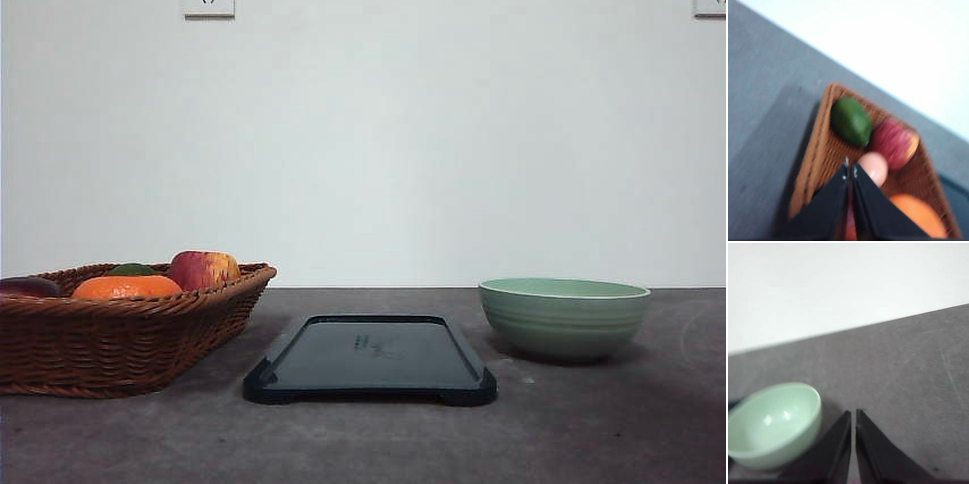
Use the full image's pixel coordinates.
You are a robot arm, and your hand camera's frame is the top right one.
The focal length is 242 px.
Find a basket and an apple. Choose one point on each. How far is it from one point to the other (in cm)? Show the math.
Basket: pixel (815, 161), depth ≈ 22.9 cm
Apple: pixel (895, 143), depth ≈ 35.8 cm
Gap in the image plane ≈ 9.8 cm
Depth gap = 35.8 - 22.9 = 12.9 cm
Total distance = √(gap in the image plane² + depth gap²) = √(9.8² + 12.9²) = 16.2 cm
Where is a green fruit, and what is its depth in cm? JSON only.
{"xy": [850, 121], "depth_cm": 36.4}
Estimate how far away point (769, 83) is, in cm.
42.2
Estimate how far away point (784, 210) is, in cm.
24.8
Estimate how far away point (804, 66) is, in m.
0.562
